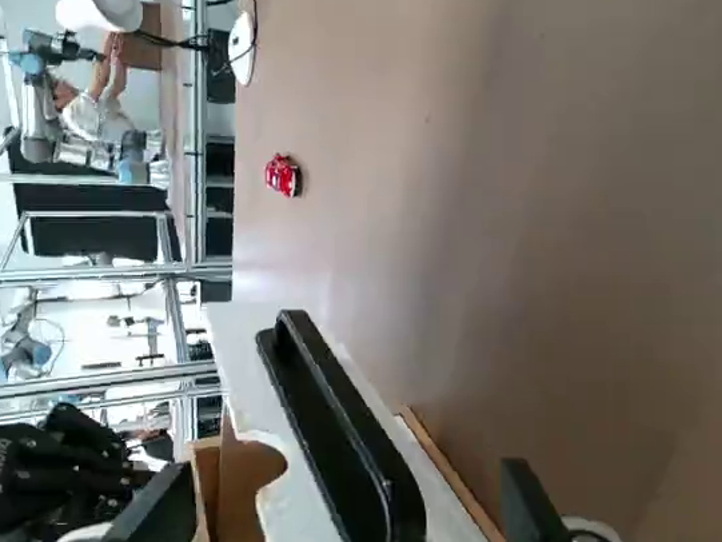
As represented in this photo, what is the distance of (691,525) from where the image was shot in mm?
229

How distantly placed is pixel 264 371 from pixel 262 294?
2.645 ft

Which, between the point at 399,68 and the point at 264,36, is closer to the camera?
the point at 399,68

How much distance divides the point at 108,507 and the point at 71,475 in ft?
0.099

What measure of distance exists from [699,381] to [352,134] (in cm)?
44.7

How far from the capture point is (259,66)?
39.23 inches

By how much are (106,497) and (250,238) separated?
33.59 inches

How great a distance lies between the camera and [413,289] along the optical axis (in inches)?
18.54

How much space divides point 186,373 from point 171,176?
3.827ft

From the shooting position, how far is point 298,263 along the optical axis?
814 millimetres

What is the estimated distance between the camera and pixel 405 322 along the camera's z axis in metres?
0.488

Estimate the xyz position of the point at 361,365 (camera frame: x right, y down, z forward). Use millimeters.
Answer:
(0, 109, 598)

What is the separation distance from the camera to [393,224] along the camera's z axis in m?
0.503

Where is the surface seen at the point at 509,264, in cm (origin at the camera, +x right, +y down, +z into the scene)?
(9.9, -0.4, 34.2)

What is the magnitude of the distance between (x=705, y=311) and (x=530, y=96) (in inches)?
6.50

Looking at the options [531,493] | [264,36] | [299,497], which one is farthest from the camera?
[264,36]

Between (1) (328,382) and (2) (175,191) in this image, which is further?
(2) (175,191)

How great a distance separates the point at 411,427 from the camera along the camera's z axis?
461mm

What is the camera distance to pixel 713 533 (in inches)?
8.65

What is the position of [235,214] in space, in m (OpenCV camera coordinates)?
(-0.311, -0.140, 1.299)

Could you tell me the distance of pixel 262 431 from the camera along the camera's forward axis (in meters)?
0.244

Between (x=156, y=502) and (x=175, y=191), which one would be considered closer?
(x=156, y=502)

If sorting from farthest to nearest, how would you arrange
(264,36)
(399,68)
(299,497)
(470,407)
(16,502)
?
(264,36), (399,68), (470,407), (16,502), (299,497)
